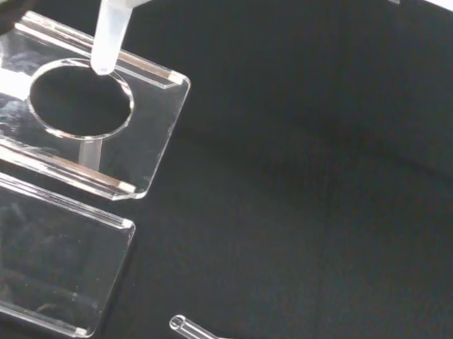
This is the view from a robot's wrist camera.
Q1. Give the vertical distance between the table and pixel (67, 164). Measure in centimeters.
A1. 18.2

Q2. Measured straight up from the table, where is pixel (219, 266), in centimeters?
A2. 0.0

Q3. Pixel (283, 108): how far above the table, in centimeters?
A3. 0.0

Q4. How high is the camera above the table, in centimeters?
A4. 35.9

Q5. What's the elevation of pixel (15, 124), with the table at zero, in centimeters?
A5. 18.2

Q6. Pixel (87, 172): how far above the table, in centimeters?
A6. 18.2

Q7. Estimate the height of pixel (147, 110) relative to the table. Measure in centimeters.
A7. 18.2

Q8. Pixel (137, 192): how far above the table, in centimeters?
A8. 18.3

